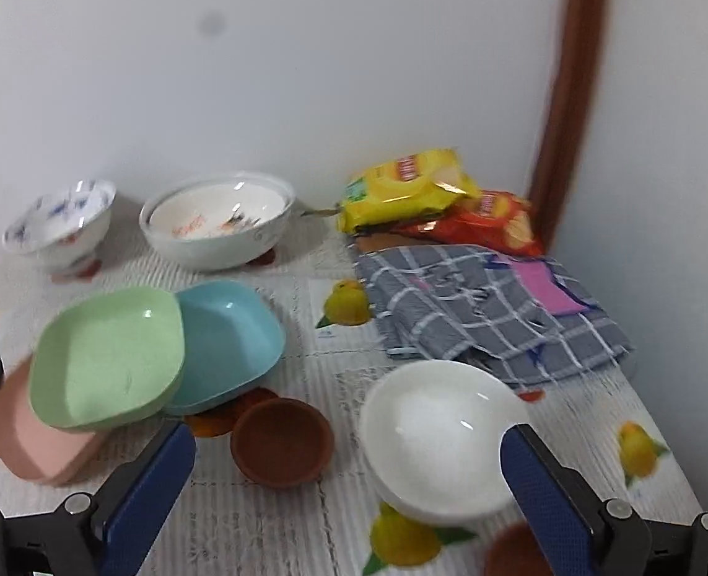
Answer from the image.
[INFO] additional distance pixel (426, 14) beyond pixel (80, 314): 16 centimetres
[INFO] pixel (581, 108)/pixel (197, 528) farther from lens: pixel (581, 108)
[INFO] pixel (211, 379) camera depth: 31 centimetres
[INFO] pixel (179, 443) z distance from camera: 9 centimetres
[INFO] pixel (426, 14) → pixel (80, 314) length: 57 centimetres
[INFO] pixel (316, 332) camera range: 37 centimetres
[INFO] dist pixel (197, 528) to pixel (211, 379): 13 centimetres
